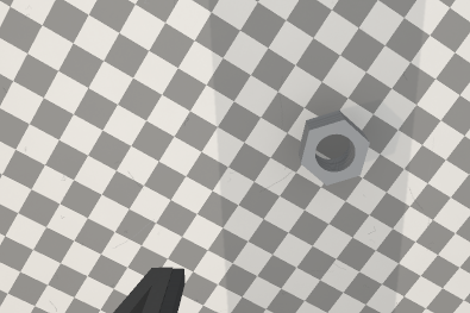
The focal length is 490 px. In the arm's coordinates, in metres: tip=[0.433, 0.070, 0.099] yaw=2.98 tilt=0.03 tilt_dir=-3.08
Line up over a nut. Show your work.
Nut: pixel (342, 163)
Spot straight below the gripper: (334, 128)
Offset right in the picture ≈ 0.005 m
Offset up in the picture ≈ -0.017 m
Picture right, in the arm's axes = (cos(yaw), sin(yaw)) = (cos(2.98), sin(2.98)) = (-0.987, 0.161)
Picture up, in the arm's axes = (-sin(yaw), cos(yaw)) = (-0.161, -0.987)
Move = offset right · picture right + offset up · picture up = 0.005 · (-0.987, 0.161) + (-0.017) · (-0.161, -0.987) = (-0.002, 0.018) m
New position = tip + move = (0.433, 0.070) + (-0.002, 0.018) = (0.431, 0.088) m
Distance to move = √((-0.002)² + 0.018²) = 0.018 m
Lined up before the move (within 0.02 m)? 0.018 < 0.02, so yes
